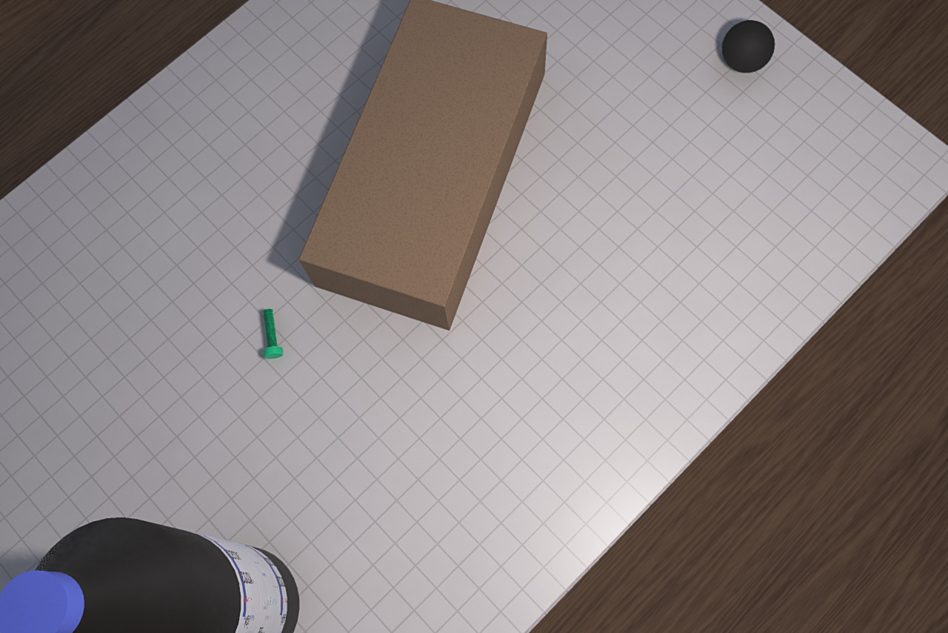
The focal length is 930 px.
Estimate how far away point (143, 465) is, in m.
0.71
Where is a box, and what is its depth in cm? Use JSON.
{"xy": [426, 162], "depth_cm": 71.2}
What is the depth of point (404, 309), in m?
0.72
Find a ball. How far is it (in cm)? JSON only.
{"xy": [748, 46], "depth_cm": 76.0}
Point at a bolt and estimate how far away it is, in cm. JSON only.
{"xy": [271, 336], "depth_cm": 73.0}
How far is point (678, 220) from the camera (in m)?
0.76
